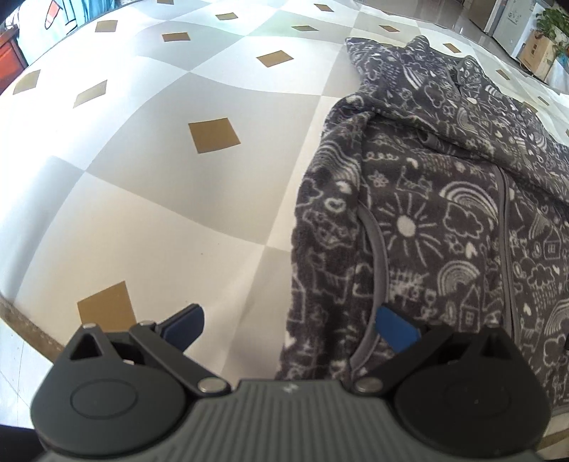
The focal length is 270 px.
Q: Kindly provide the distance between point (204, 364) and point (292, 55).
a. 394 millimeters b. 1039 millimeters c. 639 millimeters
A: a. 394 millimeters
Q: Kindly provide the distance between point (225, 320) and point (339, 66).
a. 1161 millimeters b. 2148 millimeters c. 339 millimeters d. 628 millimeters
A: c. 339 millimeters
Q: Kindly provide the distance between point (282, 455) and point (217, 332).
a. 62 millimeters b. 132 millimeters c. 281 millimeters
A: b. 132 millimeters
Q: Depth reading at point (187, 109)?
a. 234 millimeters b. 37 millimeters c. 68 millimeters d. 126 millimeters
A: a. 234 millimeters
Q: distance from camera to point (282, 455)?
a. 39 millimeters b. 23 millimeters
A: a. 39 millimeters
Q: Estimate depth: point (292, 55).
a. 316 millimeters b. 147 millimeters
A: a. 316 millimeters
